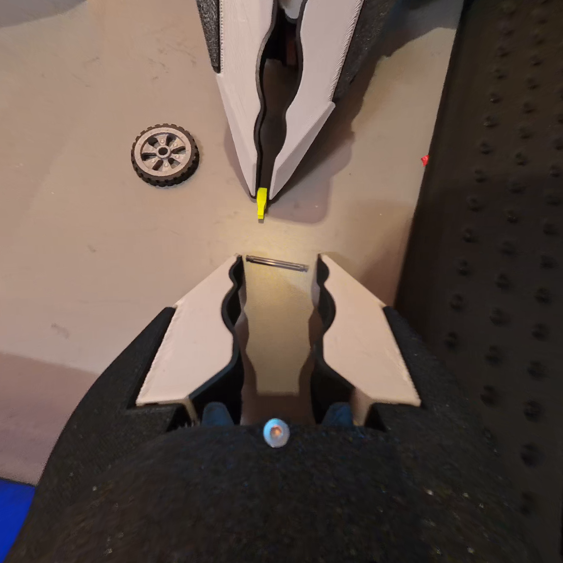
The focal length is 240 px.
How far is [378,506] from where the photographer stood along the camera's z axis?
41mm

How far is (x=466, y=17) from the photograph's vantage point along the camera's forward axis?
0.194 meters

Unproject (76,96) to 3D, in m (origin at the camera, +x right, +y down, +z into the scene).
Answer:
(-0.154, -0.138, 0.177)

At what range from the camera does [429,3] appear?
206mm

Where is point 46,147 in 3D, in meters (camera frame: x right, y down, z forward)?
(-0.167, -0.096, 0.168)

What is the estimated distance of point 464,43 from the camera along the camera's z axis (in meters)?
0.185

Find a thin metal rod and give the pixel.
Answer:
(276,263)

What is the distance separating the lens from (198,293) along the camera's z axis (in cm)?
10.0

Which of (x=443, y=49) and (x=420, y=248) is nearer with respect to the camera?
(x=420, y=248)

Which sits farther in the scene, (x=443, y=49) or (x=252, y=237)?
(x=443, y=49)

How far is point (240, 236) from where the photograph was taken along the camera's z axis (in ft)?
0.526

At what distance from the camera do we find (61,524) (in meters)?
0.041

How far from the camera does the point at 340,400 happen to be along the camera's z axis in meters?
0.069

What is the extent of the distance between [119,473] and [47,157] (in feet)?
0.719

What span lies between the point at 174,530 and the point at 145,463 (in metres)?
0.013

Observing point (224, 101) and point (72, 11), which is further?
point (72, 11)

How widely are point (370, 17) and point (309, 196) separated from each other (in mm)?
87

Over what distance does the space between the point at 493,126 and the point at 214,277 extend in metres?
0.208

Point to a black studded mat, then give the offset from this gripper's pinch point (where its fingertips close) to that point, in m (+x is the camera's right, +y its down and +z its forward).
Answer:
[502, 243], offset (0.134, -0.007, -0.009)

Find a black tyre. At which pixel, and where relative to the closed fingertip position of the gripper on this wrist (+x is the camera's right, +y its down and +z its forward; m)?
(165, 159), offset (-0.080, -0.069, 0.012)
